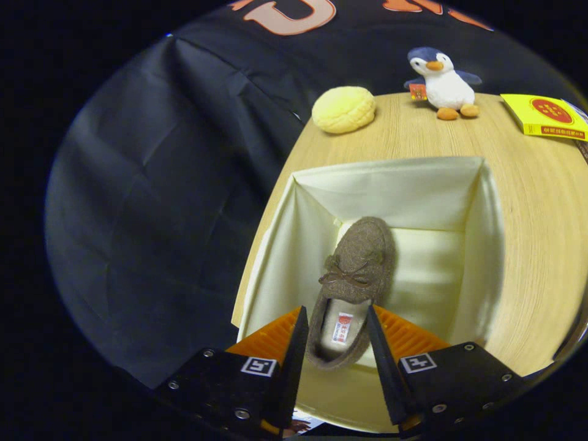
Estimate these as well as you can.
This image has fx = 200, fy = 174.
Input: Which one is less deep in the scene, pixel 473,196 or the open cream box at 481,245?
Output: open cream box at 481,245
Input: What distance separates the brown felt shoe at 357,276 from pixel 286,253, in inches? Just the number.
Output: 3.5
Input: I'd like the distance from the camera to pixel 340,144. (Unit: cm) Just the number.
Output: 46.1
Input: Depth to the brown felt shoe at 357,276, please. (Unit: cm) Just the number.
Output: 21.8
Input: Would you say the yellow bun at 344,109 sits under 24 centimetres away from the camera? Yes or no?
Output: No.
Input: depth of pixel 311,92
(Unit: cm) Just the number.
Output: 72.0
